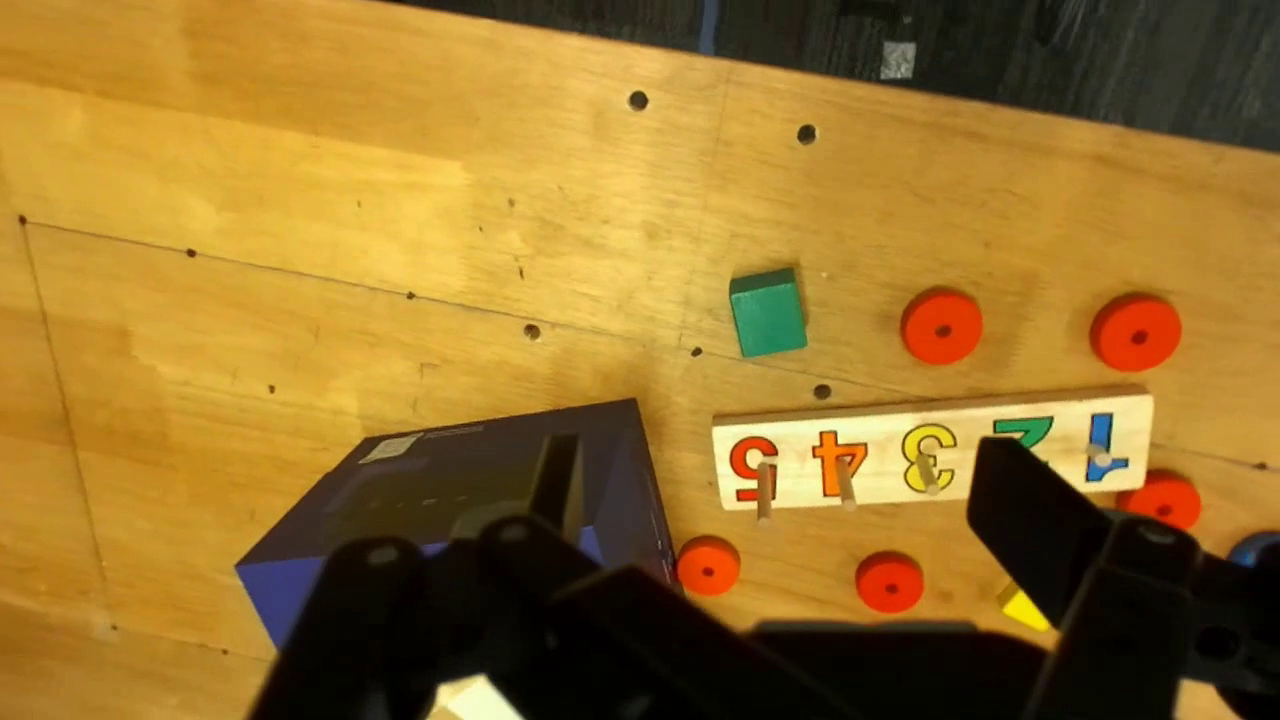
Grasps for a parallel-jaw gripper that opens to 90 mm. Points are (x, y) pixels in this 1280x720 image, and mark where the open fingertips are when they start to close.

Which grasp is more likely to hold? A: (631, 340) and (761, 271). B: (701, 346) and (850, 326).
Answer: B

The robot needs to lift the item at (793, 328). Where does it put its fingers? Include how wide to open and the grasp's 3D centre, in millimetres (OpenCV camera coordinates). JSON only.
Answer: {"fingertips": [[717, 318], [822, 295]], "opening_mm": 53, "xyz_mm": [63, -29, 367]}

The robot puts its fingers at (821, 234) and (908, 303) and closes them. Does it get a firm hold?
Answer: No

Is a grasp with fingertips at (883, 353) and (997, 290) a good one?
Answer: Yes

